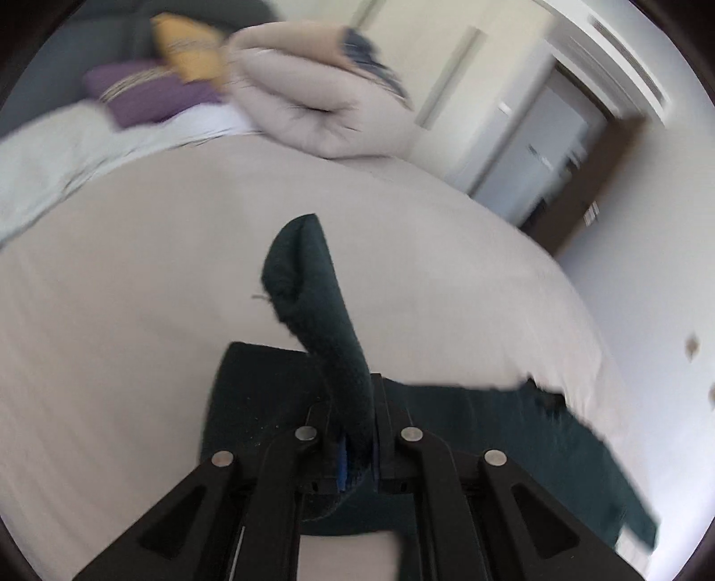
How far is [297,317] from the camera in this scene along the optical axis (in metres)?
0.062

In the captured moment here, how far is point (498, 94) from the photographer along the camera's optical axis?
137.8 centimetres

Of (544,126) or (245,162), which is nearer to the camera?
(245,162)

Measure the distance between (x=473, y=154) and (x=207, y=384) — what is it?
2395mm

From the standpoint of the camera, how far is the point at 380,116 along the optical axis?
0.707 meters

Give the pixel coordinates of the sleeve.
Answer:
(313, 286)

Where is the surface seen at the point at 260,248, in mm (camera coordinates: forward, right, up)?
(331, -124, 77)

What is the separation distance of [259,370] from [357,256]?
246mm

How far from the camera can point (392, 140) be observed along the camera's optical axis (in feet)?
2.800

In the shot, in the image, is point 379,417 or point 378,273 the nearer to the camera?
point 379,417

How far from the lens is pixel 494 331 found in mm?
418

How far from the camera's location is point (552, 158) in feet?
7.618

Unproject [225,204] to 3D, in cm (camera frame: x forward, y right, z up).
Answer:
(36.7, -20.3, 16.0)

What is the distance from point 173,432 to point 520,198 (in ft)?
11.926

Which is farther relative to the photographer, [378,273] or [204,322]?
[378,273]

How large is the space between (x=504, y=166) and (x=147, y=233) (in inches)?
130.13

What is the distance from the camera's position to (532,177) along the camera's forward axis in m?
2.521

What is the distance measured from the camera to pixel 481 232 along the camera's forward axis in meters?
0.810
